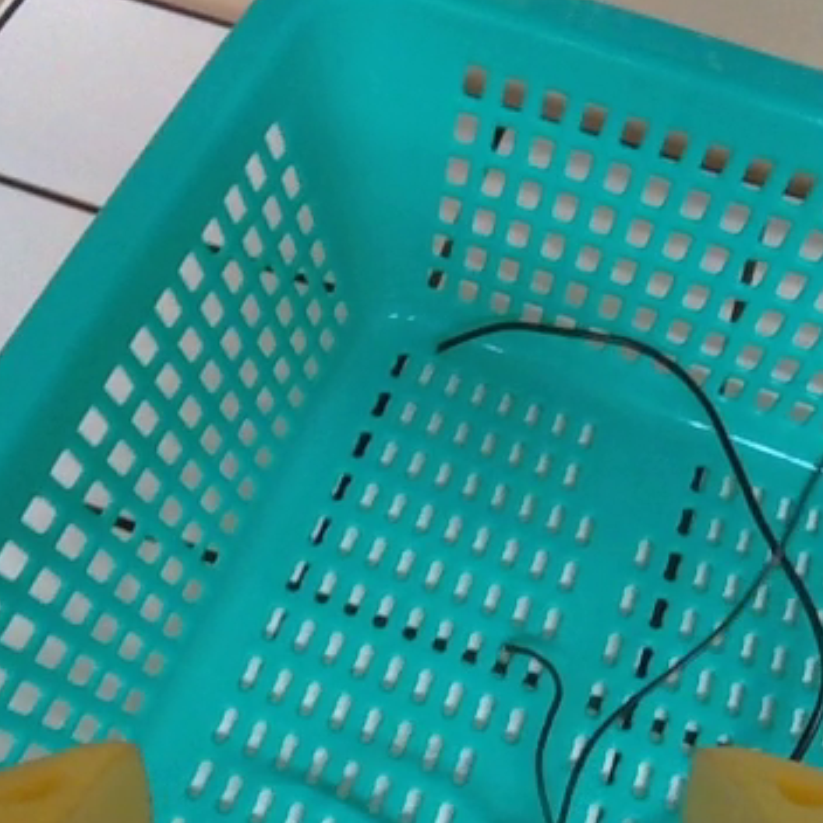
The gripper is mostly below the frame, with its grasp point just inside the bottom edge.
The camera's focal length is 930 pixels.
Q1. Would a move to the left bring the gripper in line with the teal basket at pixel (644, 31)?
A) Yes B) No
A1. B) No

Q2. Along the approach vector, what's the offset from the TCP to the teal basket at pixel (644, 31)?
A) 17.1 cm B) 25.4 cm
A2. A) 17.1 cm

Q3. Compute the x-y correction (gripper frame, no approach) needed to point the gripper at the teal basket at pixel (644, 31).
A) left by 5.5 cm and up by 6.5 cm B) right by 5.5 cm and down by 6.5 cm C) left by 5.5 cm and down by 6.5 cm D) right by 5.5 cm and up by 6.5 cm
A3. D) right by 5.5 cm and up by 6.5 cm

